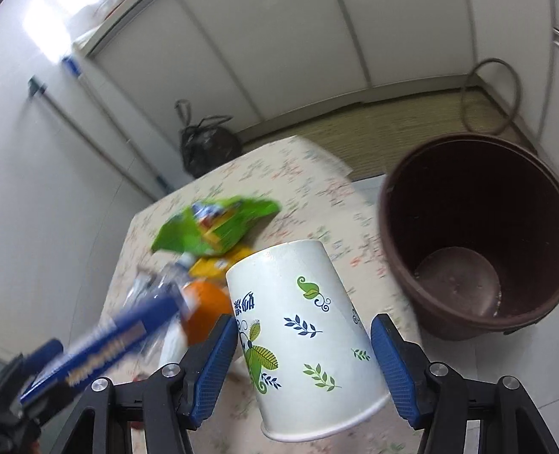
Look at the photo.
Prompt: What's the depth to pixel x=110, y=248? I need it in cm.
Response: 68.5 cm

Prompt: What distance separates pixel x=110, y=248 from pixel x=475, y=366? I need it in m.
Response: 0.966 m

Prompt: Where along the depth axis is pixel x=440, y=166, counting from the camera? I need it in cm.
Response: 31.7 cm

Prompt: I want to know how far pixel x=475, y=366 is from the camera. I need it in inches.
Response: 13.0 in

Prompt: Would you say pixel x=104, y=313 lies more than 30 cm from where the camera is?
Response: yes

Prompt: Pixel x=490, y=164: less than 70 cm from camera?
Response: yes

